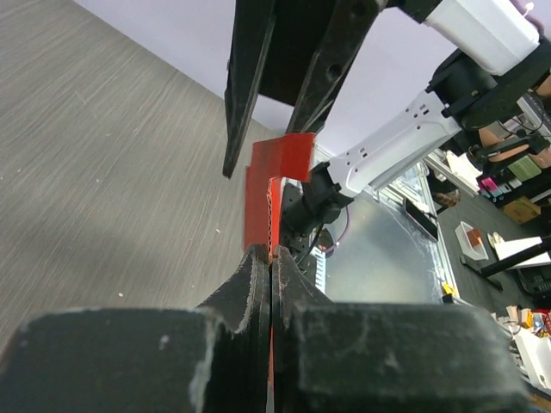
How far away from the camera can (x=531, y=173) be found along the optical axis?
3435mm

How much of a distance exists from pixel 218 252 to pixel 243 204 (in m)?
0.12

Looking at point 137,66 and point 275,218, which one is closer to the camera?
point 275,218

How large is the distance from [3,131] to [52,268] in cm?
20.4

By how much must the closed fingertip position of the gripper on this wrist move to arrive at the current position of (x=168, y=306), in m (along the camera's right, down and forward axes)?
(-0.135, 0.108, 0.282)

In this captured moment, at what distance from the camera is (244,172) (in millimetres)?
670

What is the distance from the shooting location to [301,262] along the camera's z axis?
61.6cm

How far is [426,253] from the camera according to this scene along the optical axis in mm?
919

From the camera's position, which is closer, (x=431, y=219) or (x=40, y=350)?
(x=40, y=350)

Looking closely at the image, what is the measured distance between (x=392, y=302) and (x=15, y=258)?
0.65m

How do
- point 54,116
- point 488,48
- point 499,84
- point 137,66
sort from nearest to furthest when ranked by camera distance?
point 488,48, point 499,84, point 54,116, point 137,66

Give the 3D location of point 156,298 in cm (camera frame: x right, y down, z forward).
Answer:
(-15.5, 11.7, 43.6)

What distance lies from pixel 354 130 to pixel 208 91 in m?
0.37

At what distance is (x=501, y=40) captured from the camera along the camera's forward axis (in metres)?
0.35

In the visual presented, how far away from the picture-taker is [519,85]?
0.40 m

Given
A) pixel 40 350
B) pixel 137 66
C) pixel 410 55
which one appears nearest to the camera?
pixel 40 350

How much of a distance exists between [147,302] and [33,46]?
1.509 ft

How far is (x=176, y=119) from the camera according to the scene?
2.111 feet

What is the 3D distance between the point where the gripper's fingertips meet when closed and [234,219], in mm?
445

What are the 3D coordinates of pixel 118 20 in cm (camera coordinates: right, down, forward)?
(-33.7, -40.2, 71.4)

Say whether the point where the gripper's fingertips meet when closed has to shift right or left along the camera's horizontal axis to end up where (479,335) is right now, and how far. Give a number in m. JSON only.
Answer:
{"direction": "right", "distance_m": 0.023}

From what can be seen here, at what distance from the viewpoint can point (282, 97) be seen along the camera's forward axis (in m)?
0.24

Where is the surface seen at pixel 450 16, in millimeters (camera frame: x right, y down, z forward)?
(163, -179, 312)

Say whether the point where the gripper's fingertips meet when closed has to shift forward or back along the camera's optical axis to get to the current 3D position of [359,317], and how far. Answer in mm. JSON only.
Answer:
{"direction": "back", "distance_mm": 116}

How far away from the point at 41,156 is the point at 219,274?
0.29 m

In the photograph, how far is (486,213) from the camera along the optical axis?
3.54 metres

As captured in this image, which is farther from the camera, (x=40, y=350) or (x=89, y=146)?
(x=89, y=146)
